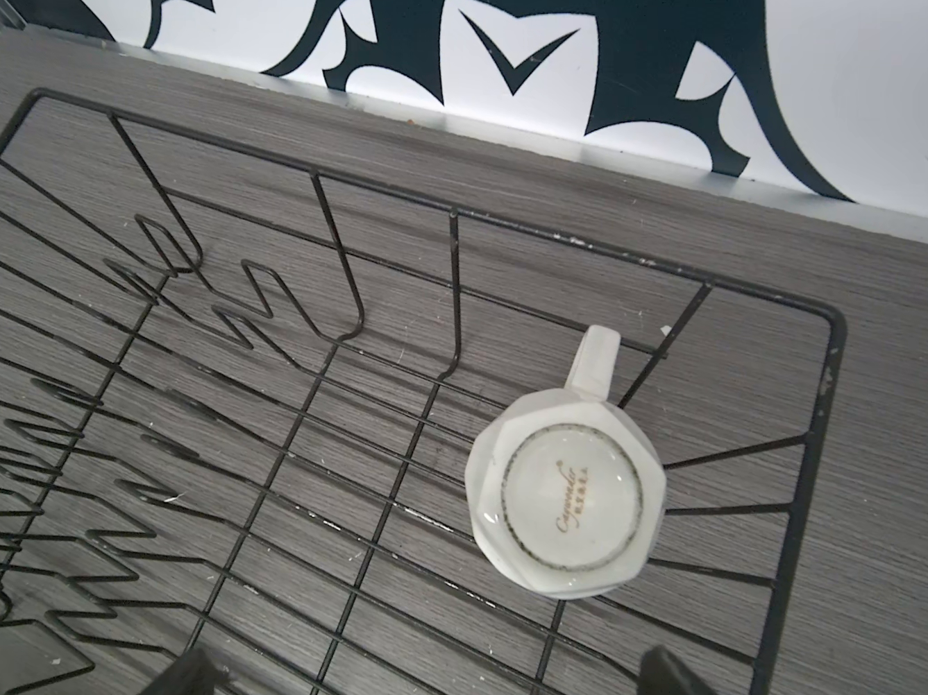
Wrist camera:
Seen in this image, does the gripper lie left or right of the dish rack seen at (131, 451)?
right

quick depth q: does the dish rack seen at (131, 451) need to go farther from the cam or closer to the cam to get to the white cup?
closer

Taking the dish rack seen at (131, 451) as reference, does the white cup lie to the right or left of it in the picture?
right

